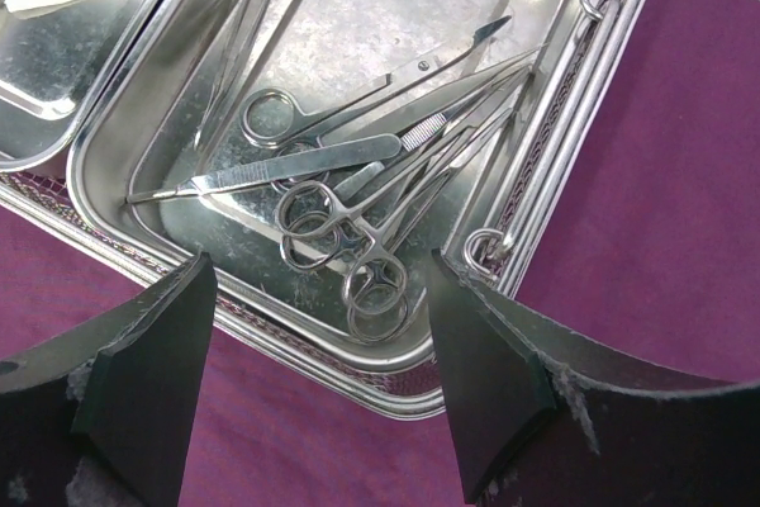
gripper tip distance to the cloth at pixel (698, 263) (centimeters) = 20.2
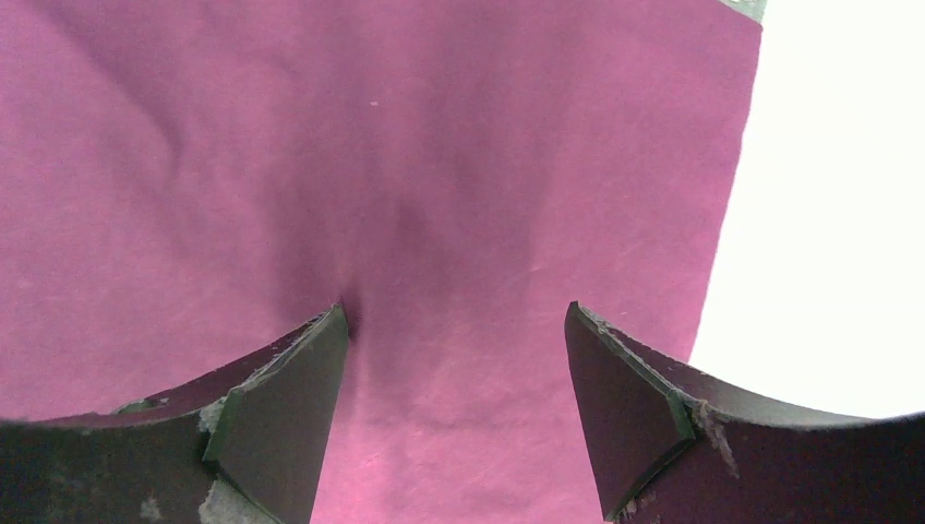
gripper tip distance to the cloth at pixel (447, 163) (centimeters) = 5.2
